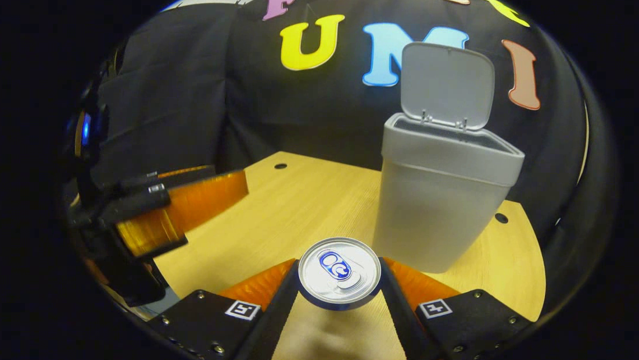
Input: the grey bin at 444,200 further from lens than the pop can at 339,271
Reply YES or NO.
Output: YES
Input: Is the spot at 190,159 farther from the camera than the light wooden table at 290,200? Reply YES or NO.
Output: YES
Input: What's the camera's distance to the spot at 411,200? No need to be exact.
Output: 23cm
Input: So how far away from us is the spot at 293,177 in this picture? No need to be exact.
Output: 66cm
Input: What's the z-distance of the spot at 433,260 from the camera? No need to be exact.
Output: 26cm
